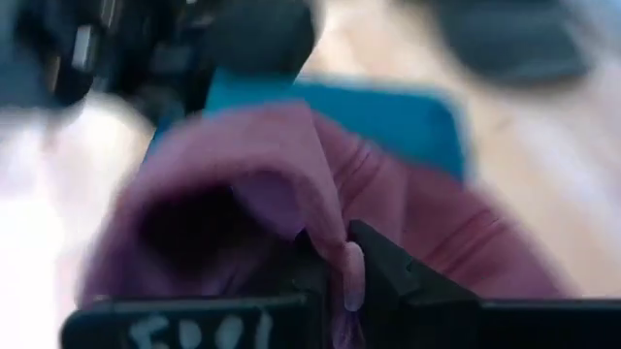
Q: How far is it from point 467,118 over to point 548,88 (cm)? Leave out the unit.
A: 9.6
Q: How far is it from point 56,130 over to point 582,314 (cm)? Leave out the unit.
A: 37.9
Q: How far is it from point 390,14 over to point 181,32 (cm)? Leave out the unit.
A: 28.5
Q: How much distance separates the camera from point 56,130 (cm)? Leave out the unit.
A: 29.2
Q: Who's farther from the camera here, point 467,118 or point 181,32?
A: point 467,118
